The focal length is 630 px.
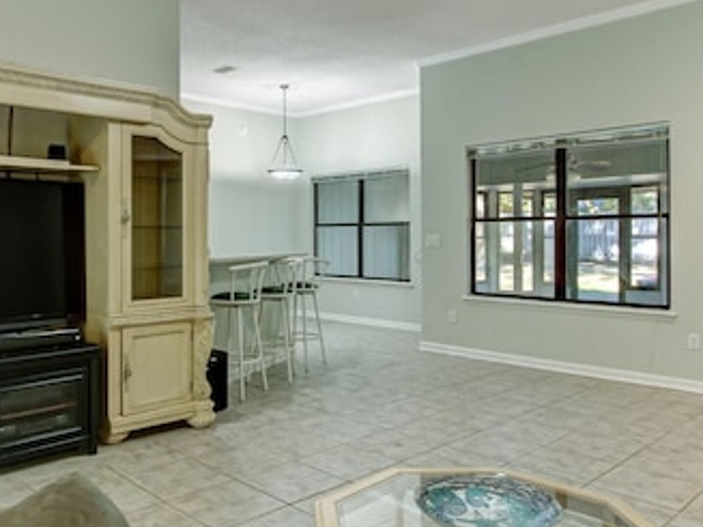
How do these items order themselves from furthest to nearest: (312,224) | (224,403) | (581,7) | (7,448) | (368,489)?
(312,224) > (581,7) > (224,403) > (7,448) > (368,489)

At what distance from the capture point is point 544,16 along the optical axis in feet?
17.4

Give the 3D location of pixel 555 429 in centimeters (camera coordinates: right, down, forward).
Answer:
(125, 102, 413)

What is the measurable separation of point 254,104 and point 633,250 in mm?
5183

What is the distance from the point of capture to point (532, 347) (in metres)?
5.97

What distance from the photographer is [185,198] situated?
3.85m

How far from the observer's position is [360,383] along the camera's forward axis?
17.2 ft

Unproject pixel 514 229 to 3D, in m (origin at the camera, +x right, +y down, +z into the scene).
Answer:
(1.56, -0.35, 6.29)

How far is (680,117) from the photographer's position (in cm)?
513

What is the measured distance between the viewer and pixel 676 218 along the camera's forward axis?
17.2 feet

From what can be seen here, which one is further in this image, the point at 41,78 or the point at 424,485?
the point at 41,78

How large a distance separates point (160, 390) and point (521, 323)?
3.55m

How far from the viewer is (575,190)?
19.2 feet

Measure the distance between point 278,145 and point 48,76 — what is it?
6042 mm

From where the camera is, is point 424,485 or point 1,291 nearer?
point 424,485

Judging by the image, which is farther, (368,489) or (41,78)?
(41,78)

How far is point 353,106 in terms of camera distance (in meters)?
8.62

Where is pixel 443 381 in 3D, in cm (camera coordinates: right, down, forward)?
(74, 96, 534)

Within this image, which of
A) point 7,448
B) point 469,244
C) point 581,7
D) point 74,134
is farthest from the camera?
point 469,244

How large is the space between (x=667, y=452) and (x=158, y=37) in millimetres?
4042

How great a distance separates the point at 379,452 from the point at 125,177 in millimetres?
2135

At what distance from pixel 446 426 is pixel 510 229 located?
9.07ft

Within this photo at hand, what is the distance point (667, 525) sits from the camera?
285 centimetres
